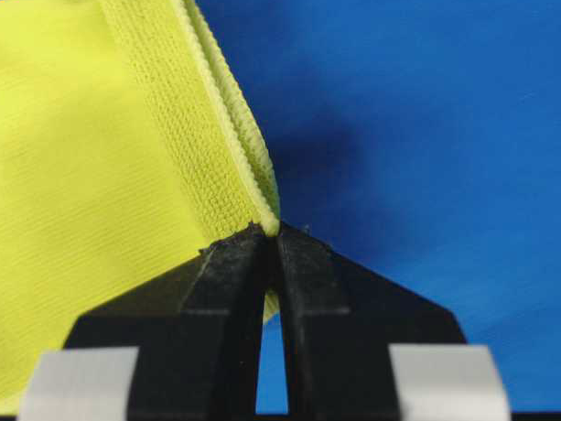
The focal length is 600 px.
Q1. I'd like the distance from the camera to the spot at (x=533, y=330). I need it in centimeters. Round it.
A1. Somewhere near 22 cm.

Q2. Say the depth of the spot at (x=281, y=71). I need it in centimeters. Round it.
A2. I'd say 22 cm.

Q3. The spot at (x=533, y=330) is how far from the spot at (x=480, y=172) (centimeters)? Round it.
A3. It's about 6 cm.

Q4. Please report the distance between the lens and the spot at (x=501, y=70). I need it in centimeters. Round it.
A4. Approximately 22 cm.

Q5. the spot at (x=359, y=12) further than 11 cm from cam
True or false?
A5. True.

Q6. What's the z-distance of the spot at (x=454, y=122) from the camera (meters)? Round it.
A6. I'd estimate 0.22 m.

